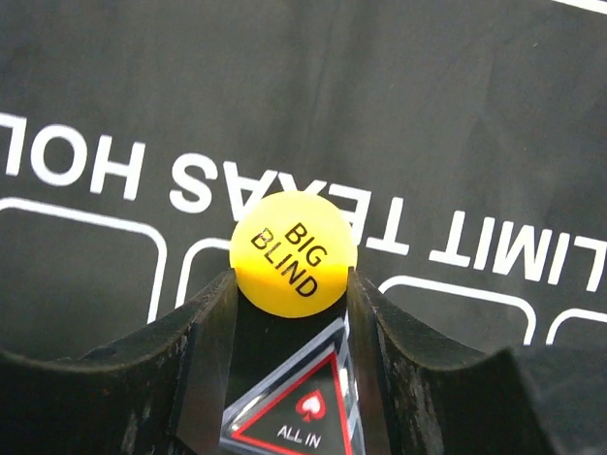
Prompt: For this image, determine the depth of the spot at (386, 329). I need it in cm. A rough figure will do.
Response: 9

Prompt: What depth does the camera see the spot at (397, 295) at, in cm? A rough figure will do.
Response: 16

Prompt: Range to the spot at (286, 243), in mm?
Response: 138

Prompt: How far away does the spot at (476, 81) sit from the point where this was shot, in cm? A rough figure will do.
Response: 15

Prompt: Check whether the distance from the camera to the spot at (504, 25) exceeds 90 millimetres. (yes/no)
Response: yes

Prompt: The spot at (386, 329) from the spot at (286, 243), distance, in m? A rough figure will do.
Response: 0.06

